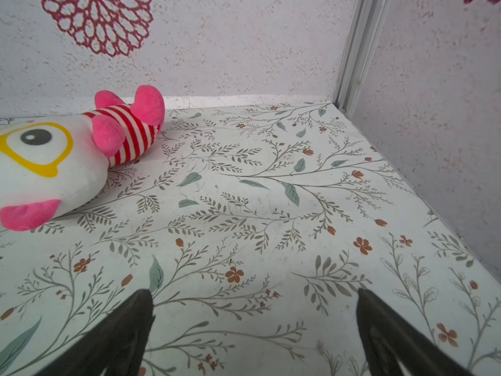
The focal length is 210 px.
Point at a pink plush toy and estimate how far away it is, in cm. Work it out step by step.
Pixel: (32, 170)
Opposite edges: (49, 117), (82, 204)
Apparent size = sqrt((82 - 49)^2 + (204 - 117)^2) = 93 px
True size ≈ 8.6 cm
Distance from the camera = focal length * true size / apparent size = 210 * 8.6 / 93 = 19.4 cm
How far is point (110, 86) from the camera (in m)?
0.420
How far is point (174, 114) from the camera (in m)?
0.398
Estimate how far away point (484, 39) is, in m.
0.239
